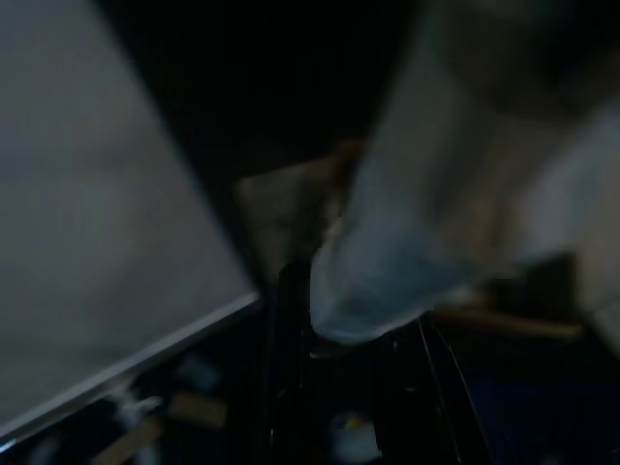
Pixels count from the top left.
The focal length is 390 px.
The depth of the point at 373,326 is 3 in.
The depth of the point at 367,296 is 3 in.
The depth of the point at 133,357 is 25 in.
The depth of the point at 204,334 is 27 in.
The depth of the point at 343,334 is 3 in.
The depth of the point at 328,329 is 3 in.
